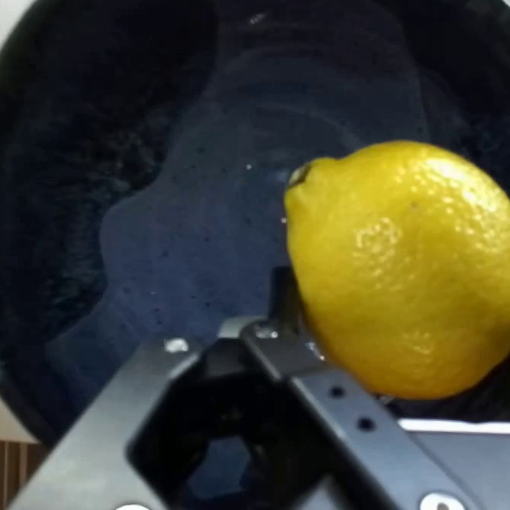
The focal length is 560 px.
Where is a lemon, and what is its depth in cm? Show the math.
Pixel: (407, 237)
Edges: (382, 143), (446, 396)
Span in the image = sqrt((446 - 382)^2 + (396 - 143)^2) = 261 px
True span: about 6.9 cm
Distance from the camera = focal length * true span / span in the image = 560 * 6.9 / 261 = 14.8 cm
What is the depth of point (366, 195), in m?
0.142
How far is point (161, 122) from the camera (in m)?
0.211
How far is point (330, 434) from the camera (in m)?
0.085
